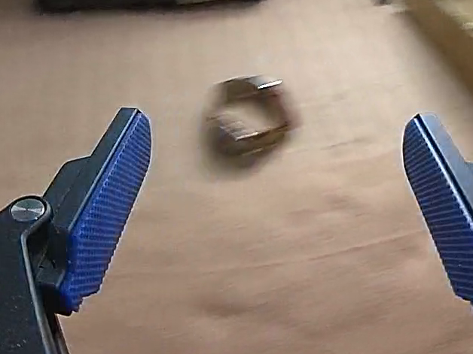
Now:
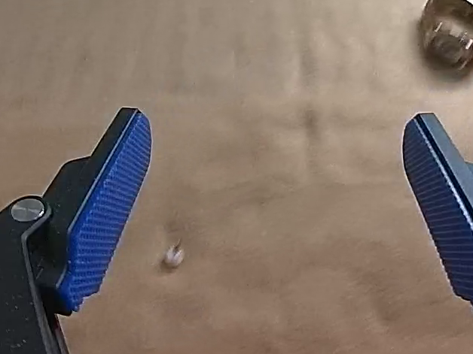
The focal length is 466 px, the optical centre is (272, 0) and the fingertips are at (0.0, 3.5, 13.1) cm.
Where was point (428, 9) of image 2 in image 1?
[213, 98]
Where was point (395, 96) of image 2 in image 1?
[169, 190]
